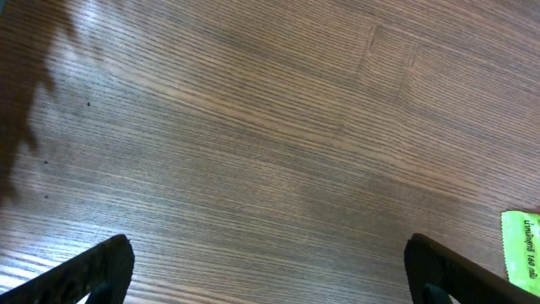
left or right from the fingertips to the green packet seen at (520, 223)	Right
the green packet seen at (520, 223) forward separation from fingertips along the approach axis	10.6 cm
